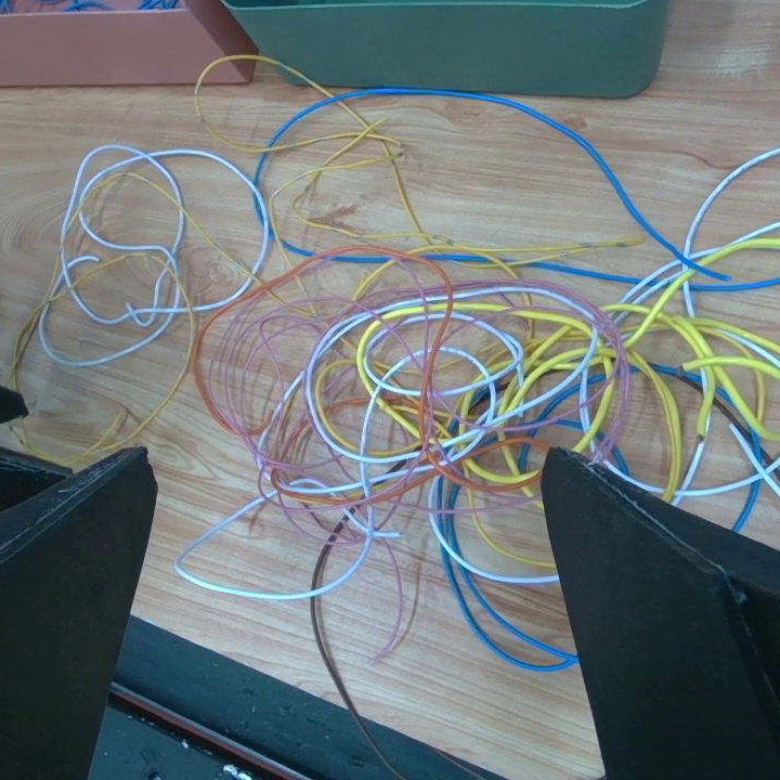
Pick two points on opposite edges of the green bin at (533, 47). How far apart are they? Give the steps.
Actual span ~ 17.1 cm
Edge pixels: (259, 48), (661, 48)
Span in pixels = 661 - 259 = 402 px
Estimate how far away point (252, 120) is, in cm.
35.2
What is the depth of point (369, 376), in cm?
29.6
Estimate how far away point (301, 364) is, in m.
0.317
